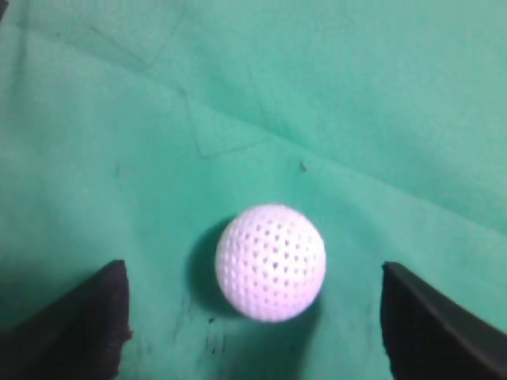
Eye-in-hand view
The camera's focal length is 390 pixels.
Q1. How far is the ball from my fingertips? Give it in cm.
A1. 1.8 cm.

